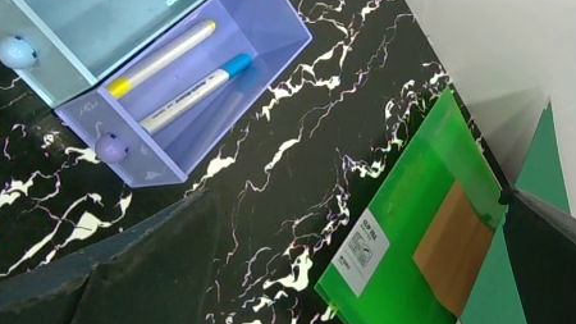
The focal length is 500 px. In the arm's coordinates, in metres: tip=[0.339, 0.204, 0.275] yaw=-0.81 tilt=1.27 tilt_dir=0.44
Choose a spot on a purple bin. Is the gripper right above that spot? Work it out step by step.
Purple bin: at (270, 35)
Where the gripper would land: (75, 241)
Gap right in the image ≈ 0.122 m
Gap up in the image ≈ 0.178 m
Image right, in the arm's axes = (cos(yaw), sin(yaw)) = (cos(-0.81), sin(-0.81)) = (0.689, -0.724)
Image up, in the arm's axes = (-sin(yaw), cos(yaw)) = (0.724, 0.689)
Move = gap right × image right + gap up × image up = 0.122 × (0.689, -0.724) + 0.178 × (0.724, 0.689) = (0.213, 0.034) m
New position = tip + move = (0.339, 0.204) + (0.213, 0.034) = (0.552, 0.238) m
Length of the move = √(0.213² + 0.034²) = 0.216 m
Lined up (within 0.02 m)? 0.216 ≥ 0.02, so no
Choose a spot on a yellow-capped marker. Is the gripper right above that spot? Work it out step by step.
Yellow-capped marker: at (159, 62)
Where the gripper would land: (75, 241)
Gap right in the image ≈ 0.037 m
Gap up in the image ≈ 0.133 m
Image right, in the arm's axes = (cos(yaw), sin(yaw)) = (cos(-0.81), sin(-0.81)) = (0.689, -0.724)
Image up, in the arm's axes = (-sin(yaw), cos(yaw)) = (0.724, 0.689)
Move = gap right × image right + gap up × image up = 0.037 × (0.689, -0.724) + 0.133 × (0.724, 0.689) = (0.122, 0.065) m
New position = tip + move = (0.339, 0.204) + (0.122, 0.065) = (0.461, 0.269) m
Length of the move = √(0.122² + 0.065²) = 0.138 m
Lined up (within 0.02 m)? 0.138 ≥ 0.02, so no
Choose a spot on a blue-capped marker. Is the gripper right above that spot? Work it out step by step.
Blue-capped marker: at (193, 95)
Where the gripper would land: (75, 241)
Gap right in the image ≈ 0.066 m
Gap up in the image ≈ 0.113 m
Image right, in the arm's axes = (cos(yaw), sin(yaw)) = (cos(-0.81), sin(-0.81)) = (0.689, -0.724)
Image up, in the arm's axes = (-sin(yaw), cos(yaw)) = (0.724, 0.689)
Move = gap right × image right + gap up × image up = 0.066 × (0.689, -0.724) + 0.113 × (0.724, 0.689) = (0.127, 0.030) m
New position = tip + move = (0.339, 0.204) + (0.127, 0.030) = (0.466, 0.234) m
Length of the move = √(0.127² + 0.030²) = 0.130 m
Lined up (within 0.02 m)? 0.130 ≥ 0.02, so no
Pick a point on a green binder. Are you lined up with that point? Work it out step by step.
Green binder: at (416, 258)
Where the gripper would land: (75, 241)
Gap right in the image ≈ 0.347 m
Gap up in the image ≈ -0.006 m
Image right, in the arm's axes = (cos(yaw), sin(yaw)) = (cos(-0.81), sin(-0.81)) = (0.689, -0.724)
Image up, in the arm's axes = (-sin(yaw), cos(yaw)) = (0.724, 0.689)
Move = gap right × image right + gap up × image up = 0.347 × (0.689, -0.724) + (-0.006) × (0.724, 0.689) = (0.235, -0.255) m
New position = tip + move = (0.339, 0.204) + (0.235, -0.255) = (0.574, -0.051) m
Length of the move = √(0.235² + (-0.255)²) = 0.347 m
Lined up (within 0.02 m)? 0.347 ≥ 0.02, so no
